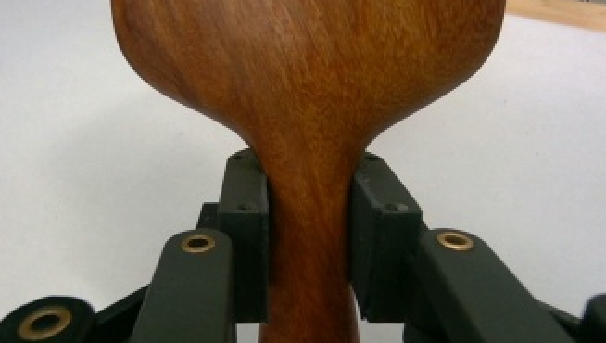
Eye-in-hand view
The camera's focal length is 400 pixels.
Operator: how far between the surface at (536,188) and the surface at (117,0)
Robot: About 21 centimetres
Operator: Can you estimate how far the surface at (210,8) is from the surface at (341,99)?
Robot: About 3 centimetres
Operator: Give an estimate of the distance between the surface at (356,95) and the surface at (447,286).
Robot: About 4 centimetres
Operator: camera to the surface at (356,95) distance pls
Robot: About 8 centimetres
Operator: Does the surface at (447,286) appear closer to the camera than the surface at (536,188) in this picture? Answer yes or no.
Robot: Yes
